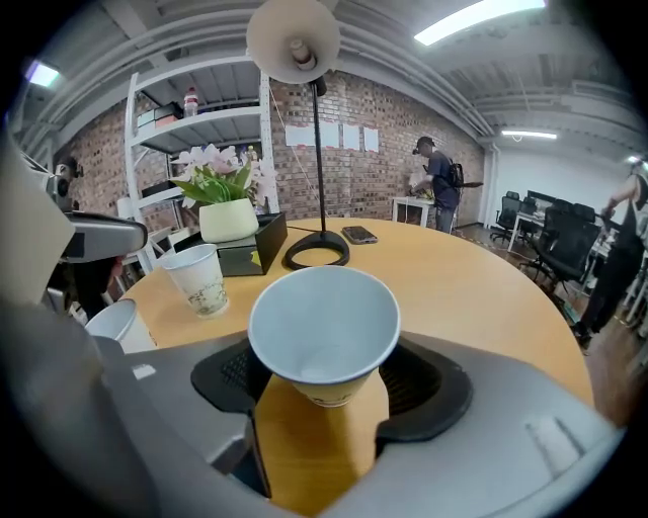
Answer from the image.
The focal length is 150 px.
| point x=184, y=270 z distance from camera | 5.2 in |
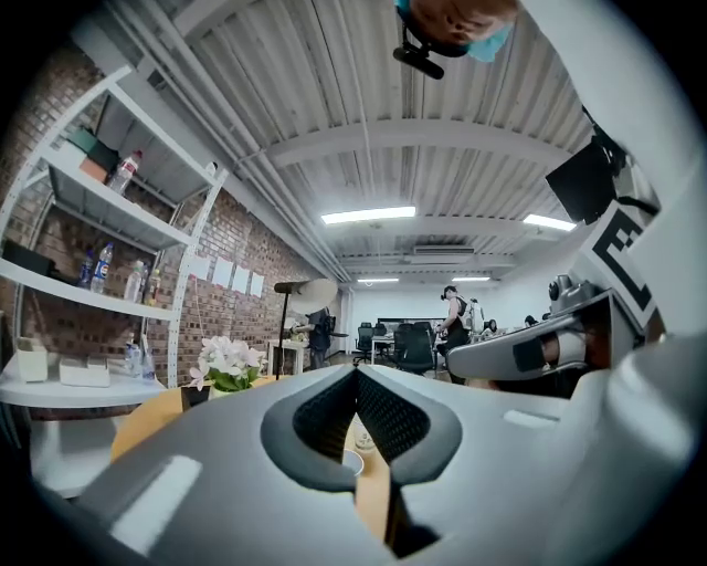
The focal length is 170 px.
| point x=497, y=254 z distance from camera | 145.2 in |
